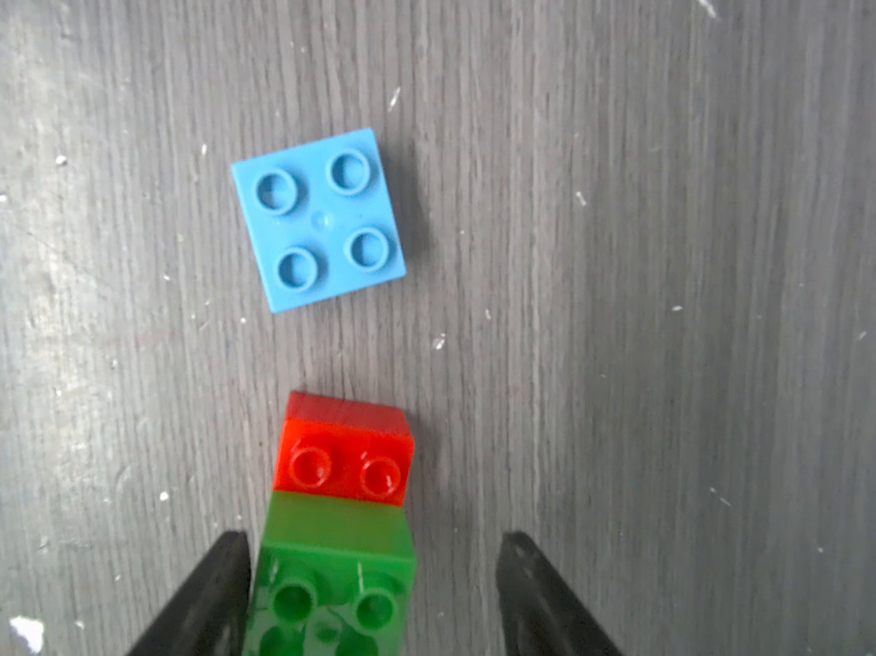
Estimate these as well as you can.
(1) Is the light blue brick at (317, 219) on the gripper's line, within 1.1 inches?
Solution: nope
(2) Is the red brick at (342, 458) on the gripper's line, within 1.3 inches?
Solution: yep
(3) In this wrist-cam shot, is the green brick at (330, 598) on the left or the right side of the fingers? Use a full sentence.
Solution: The lateral correction needed for the green brick at (330, 598) is to the left.
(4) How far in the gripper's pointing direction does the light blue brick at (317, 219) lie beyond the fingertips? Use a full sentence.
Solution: Projected onto the approach axis, the distance from the fingertips to the light blue brick at (317, 219) comes to 37 millimetres.
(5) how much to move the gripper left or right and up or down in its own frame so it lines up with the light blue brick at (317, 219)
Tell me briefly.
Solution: Move 18 millimetres to the left and 52 millimetres up.
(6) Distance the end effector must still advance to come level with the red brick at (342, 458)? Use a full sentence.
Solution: The approach-axis offset between the TCP and the red brick at (342, 458) is 16 millimetres.
